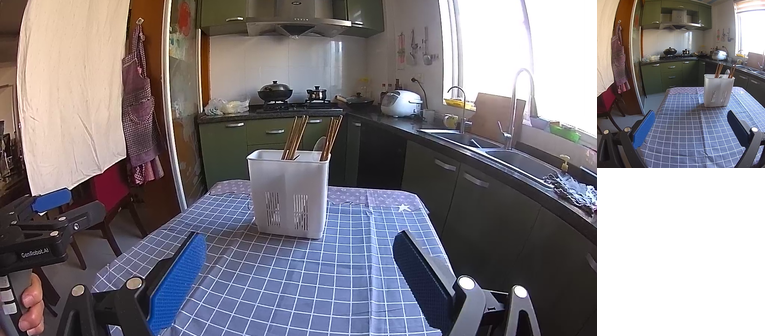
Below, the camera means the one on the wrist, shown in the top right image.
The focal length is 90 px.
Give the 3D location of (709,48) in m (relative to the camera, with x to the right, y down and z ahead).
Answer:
(0.760, -0.965, 2.138)

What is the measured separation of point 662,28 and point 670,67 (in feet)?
3.532

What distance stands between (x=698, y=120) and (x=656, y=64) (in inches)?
62.31

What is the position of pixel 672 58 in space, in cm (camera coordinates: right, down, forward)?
(-19.9, -58.4, 192.6)

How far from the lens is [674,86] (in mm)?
2008

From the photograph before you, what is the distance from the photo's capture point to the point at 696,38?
2287 millimetres

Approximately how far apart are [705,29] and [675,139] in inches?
100.84

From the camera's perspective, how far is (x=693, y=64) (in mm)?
1943

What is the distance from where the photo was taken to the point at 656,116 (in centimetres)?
37.9

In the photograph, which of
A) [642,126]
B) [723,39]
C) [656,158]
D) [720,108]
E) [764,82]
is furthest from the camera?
[723,39]

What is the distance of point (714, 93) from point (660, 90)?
1.686 meters

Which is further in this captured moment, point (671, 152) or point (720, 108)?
point (720, 108)

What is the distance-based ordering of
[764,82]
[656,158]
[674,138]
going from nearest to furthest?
1. [656,158]
2. [674,138]
3. [764,82]

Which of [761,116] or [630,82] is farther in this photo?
[630,82]

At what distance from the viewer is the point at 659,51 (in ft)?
6.921

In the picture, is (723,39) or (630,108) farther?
(723,39)

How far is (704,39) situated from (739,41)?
1.150m

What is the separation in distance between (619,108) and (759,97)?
6.728 feet

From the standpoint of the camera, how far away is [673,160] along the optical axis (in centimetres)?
18.3

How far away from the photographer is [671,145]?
0.776ft

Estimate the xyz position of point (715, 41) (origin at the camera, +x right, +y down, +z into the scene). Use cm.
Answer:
(87.1, -112.0, 195.1)

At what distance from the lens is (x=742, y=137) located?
0.057m

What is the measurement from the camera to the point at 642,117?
51.57 inches
